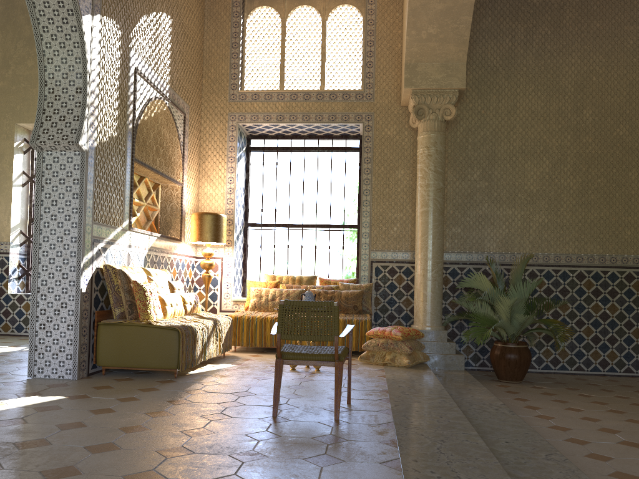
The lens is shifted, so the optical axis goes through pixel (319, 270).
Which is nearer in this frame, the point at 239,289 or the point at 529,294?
the point at 529,294

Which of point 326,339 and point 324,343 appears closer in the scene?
point 326,339

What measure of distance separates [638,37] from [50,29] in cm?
1136

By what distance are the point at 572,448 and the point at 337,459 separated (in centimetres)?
325

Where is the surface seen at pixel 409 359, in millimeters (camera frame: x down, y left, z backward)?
(1525, -1541, -9442)

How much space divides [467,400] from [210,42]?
9.67 metres

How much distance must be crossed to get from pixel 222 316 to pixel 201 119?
4933mm

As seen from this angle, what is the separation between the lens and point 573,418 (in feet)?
24.9

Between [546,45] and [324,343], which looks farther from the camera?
[546,45]

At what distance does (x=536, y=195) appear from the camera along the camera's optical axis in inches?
465

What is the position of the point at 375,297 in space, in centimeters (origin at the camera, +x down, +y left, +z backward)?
(60, -122, -1207)

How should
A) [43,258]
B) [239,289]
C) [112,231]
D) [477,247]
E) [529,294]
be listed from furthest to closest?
[239,289]
[477,247]
[529,294]
[112,231]
[43,258]

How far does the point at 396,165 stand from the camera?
12.1 metres

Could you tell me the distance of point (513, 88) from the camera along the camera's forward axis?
11928 mm

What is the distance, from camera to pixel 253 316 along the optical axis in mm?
11000

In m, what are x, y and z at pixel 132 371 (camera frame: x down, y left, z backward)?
(1.51, 2.80, -8.28)

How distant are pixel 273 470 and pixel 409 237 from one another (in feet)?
28.2

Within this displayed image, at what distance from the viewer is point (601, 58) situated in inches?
464

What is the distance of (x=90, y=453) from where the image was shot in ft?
14.3

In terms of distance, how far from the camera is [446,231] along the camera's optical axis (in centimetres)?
1196

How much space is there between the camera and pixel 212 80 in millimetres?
12555

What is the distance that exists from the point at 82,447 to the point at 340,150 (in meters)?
10.0

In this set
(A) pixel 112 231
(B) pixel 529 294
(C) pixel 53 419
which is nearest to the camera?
(C) pixel 53 419
